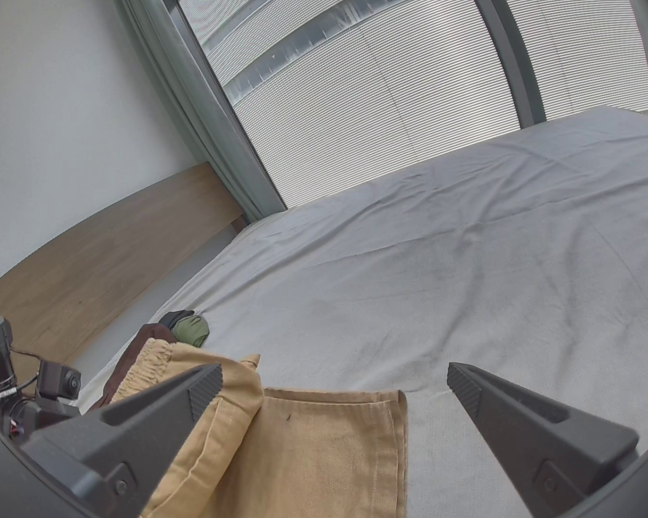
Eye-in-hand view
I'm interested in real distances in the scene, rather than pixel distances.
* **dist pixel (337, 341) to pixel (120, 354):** 804 millimetres.
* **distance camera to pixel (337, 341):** 347 millimetres.
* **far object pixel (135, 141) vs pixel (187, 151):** Pixel (187, 151).
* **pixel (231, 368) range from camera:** 217 millimetres.
